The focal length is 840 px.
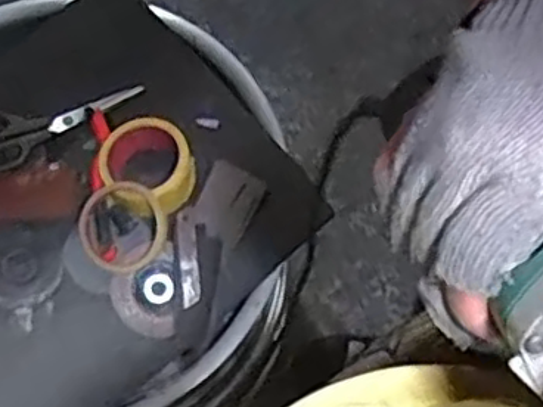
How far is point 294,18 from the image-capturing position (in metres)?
1.32

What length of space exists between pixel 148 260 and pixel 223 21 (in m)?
0.63

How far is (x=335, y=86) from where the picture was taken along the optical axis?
4.183 feet

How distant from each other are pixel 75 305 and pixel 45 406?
98 millimetres

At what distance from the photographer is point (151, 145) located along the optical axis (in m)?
0.83

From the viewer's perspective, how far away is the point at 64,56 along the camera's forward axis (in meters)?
0.87

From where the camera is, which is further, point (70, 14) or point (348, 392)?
point (70, 14)

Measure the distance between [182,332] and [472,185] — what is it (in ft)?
1.80

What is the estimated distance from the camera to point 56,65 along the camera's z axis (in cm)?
86.7

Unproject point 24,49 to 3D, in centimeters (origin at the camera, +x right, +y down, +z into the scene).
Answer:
(-26.0, -16.3, 87.1)

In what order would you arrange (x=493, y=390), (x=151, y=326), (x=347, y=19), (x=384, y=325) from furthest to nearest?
1. (x=347, y=19)
2. (x=384, y=325)
3. (x=151, y=326)
4. (x=493, y=390)

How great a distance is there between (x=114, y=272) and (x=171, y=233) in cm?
6.8

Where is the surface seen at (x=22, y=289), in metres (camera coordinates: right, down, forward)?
(-0.238, 0.083, 0.792)

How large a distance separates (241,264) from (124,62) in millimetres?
251

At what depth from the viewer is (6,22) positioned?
898 mm

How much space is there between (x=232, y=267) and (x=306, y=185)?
4.34 inches

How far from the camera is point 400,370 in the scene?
13.86 inches

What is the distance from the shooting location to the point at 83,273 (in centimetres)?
78.2

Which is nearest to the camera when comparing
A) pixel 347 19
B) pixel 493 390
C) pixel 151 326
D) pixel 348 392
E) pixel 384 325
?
pixel 348 392

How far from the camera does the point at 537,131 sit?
0.27 meters

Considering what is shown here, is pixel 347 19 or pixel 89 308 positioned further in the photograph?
pixel 347 19

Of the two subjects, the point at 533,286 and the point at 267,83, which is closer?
the point at 533,286

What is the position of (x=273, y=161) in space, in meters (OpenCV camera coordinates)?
(0.002, -0.042, 0.844)
